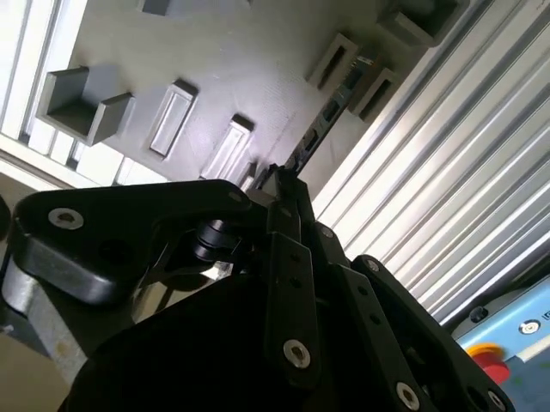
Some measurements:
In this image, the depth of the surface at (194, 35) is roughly 8.9 inches.
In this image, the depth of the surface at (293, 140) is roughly 10.1 inches.
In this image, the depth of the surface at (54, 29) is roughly 9.3 inches.
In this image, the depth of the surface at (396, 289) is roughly 4.2 inches.
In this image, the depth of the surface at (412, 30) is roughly 7.4 inches.
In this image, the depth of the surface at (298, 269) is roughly 3.5 inches.
